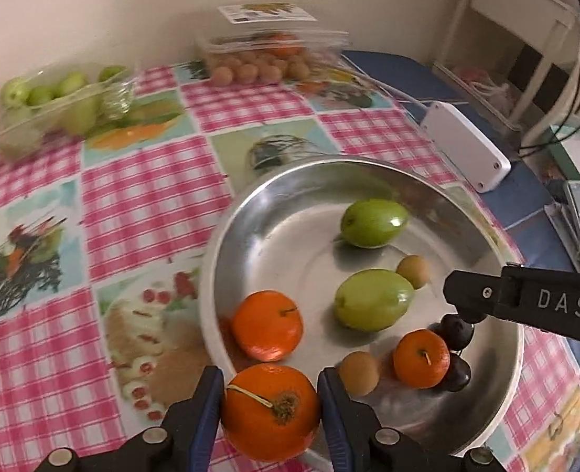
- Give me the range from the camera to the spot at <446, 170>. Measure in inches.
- About 12.7 inches
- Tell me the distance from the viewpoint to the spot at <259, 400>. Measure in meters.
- About 0.087 meters
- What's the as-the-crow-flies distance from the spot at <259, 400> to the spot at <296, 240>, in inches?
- About 6.0 inches
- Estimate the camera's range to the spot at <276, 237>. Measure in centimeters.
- About 22.9 centimeters
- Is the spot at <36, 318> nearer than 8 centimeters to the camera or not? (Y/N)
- N
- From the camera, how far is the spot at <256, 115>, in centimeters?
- About 31.4 centimeters
